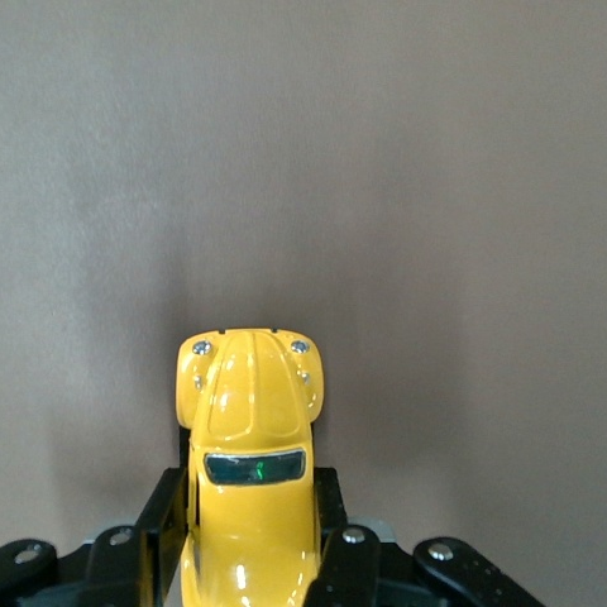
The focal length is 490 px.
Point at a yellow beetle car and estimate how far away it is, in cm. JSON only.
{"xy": [248, 382], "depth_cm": 13.3}
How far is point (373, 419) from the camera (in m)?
0.17
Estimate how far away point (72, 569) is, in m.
0.11
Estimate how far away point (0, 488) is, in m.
0.16
